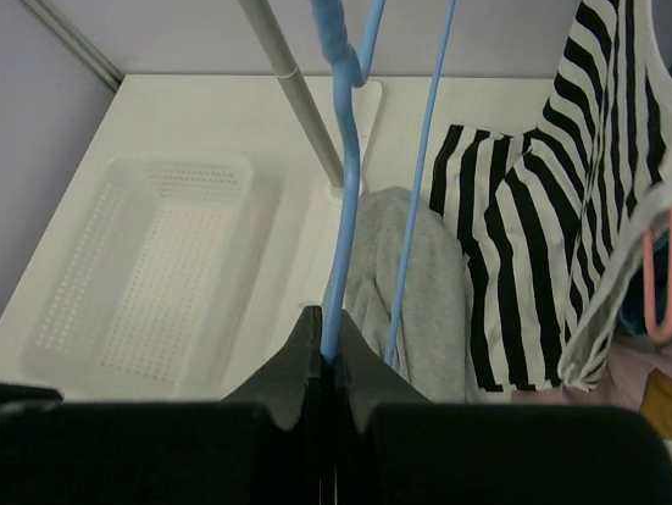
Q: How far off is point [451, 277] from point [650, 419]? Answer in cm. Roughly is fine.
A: It's about 23 cm.
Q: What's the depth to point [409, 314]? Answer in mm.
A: Approximately 536 mm.
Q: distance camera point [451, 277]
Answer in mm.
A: I'd estimate 523 mm.
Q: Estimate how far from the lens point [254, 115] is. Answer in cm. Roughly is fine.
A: About 79 cm from the camera.
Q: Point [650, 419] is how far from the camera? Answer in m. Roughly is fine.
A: Depth: 0.46 m.
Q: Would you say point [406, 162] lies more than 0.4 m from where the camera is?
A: Yes.
